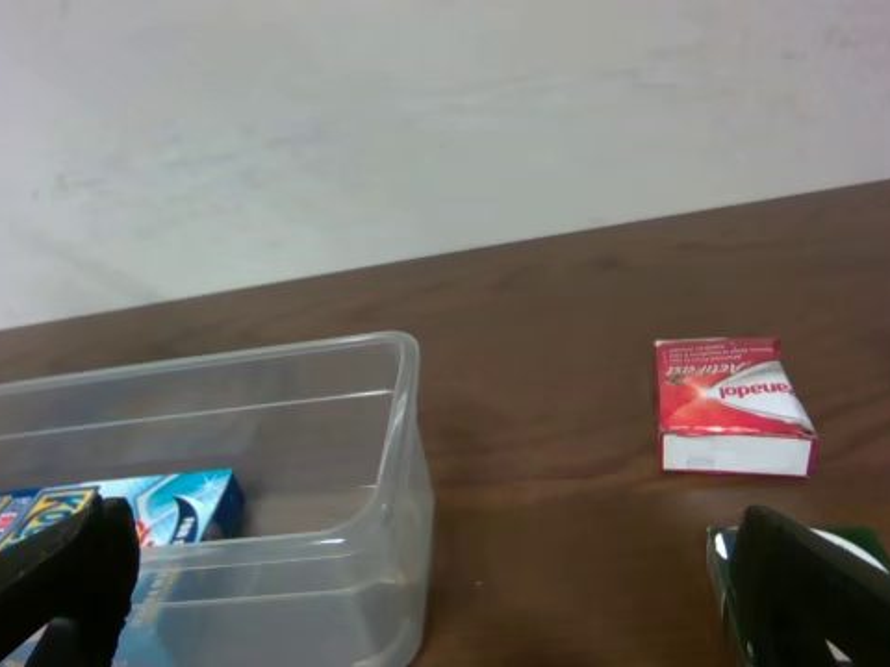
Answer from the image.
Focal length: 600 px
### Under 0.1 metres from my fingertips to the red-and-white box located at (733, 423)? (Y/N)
N

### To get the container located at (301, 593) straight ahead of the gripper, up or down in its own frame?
down

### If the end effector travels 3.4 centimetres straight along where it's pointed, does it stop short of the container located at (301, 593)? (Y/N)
Y

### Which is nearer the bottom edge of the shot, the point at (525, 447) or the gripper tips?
the gripper tips

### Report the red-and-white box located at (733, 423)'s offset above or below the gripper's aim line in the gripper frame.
down by 0.092 metres

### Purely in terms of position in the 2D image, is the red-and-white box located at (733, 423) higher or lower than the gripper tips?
higher

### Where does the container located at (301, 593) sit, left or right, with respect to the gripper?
left

